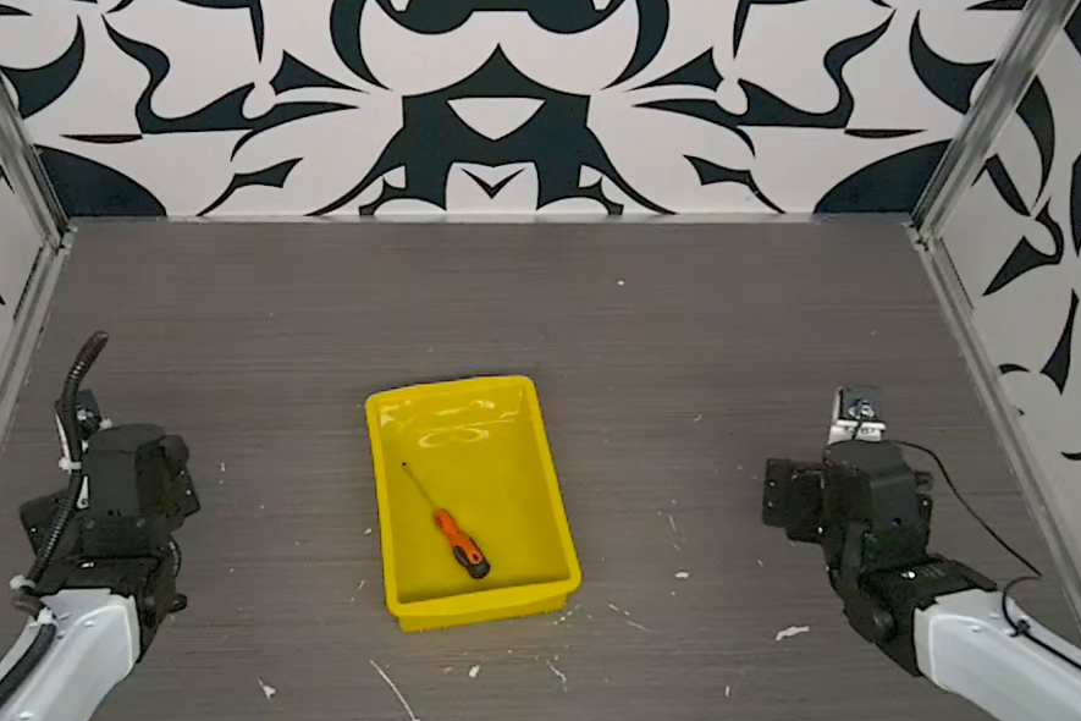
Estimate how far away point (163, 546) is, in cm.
71.5
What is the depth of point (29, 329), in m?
1.201
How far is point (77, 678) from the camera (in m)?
0.547
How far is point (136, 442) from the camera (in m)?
0.695
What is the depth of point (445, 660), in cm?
87.3
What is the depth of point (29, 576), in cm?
66.0
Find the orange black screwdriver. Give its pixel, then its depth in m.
(464, 555), 0.913 m
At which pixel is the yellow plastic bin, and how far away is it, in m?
(476, 524), 0.946 m
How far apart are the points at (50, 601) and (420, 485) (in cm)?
44.3
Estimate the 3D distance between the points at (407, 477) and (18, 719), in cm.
53.9
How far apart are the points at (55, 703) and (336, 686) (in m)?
0.393
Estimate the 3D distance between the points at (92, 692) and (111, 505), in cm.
15.8
